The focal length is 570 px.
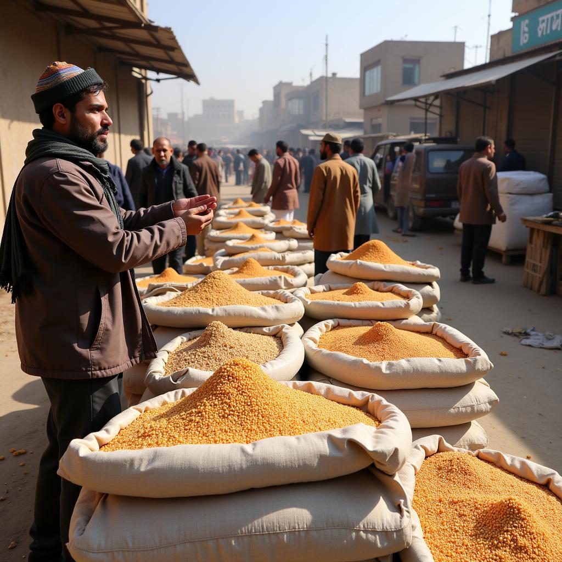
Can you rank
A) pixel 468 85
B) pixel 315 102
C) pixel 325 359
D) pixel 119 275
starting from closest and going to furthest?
pixel 119 275 < pixel 325 359 < pixel 468 85 < pixel 315 102

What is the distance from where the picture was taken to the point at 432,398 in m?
2.58

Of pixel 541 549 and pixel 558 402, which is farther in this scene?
pixel 558 402

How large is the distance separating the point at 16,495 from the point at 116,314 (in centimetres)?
151

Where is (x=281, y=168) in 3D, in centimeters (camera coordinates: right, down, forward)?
(1, -173, 872)

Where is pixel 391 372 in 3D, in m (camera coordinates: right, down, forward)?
(0.49, 0.41, 2.51)

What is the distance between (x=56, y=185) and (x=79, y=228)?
0.52 ft

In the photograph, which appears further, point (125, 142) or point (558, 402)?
point (125, 142)

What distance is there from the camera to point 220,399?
1.81 m

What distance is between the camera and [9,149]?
24.7 feet

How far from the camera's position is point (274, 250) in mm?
5496

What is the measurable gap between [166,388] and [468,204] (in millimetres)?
5798

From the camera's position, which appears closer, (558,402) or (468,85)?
(558,402)

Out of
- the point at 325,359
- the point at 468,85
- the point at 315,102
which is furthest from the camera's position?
the point at 315,102

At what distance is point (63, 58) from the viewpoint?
31.1 ft

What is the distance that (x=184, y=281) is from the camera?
14.4 ft

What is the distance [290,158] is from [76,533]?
7778mm

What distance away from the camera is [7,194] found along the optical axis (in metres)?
7.45

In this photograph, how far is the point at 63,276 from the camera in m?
1.96

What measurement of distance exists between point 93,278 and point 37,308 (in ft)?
0.71

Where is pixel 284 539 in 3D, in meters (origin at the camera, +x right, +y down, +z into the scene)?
(0.01, 0.69, 1.51)

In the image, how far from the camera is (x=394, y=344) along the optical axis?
108 inches

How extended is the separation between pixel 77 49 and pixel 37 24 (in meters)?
2.17
